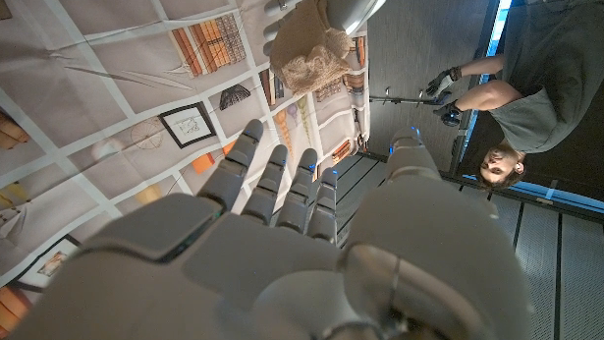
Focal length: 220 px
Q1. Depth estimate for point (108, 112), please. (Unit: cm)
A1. Approximately 49.8 cm.

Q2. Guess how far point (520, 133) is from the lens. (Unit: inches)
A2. It's roughly 38.2 in from the lens.

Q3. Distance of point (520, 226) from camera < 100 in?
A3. yes

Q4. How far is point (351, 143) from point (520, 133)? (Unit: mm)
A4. I get 750 mm.

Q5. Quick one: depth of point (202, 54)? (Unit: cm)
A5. 59.4 cm.

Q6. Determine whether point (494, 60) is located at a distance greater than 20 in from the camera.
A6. yes

